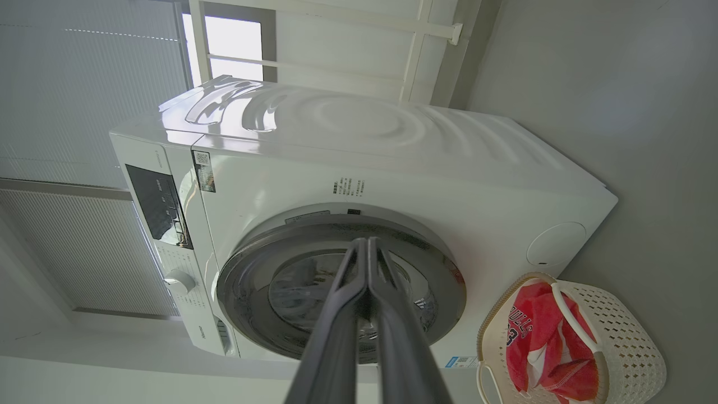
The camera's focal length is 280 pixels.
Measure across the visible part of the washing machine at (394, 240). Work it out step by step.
Physical size ≈ 87.9 cm
Edges: (135, 202), (565, 265)
Size in pixels = √((565 − 135)² + (265 − 202)²) = 435 px
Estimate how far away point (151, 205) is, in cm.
52.3
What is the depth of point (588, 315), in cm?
41.4
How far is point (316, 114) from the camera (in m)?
0.64
